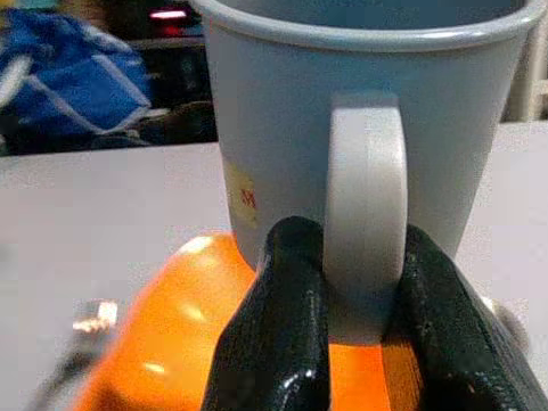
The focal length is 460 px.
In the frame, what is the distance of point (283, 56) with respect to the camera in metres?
0.09

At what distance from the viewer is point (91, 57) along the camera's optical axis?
896mm

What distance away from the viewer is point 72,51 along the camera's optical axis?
34.99 inches

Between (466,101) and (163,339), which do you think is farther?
(163,339)

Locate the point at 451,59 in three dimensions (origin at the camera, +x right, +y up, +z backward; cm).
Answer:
(3.2, 2.7, -8.1)

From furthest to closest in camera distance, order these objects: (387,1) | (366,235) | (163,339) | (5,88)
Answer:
1. (5,88)
2. (163,339)
3. (387,1)
4. (366,235)

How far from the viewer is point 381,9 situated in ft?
0.46

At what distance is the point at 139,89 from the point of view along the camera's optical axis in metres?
0.91

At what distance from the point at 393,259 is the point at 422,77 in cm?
3.4

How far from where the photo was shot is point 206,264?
321 mm

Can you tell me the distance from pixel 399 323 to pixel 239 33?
0.06 metres

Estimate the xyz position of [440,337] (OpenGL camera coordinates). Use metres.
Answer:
(0.022, -0.018, -0.060)

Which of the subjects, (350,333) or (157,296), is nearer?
(350,333)

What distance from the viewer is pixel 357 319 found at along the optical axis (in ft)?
0.25

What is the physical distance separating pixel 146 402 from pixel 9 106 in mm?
817

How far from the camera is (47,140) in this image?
0.91 metres

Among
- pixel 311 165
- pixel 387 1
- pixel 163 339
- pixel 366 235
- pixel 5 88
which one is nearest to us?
pixel 366 235

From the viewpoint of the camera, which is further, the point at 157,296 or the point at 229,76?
the point at 157,296

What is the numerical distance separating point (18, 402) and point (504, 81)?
0.32 m

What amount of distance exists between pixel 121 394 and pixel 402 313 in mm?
186

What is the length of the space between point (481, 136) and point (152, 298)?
0.23 m

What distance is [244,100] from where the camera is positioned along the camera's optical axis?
0.10 m

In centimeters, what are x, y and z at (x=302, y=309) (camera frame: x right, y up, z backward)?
(0.4, -1.4, -6.4)
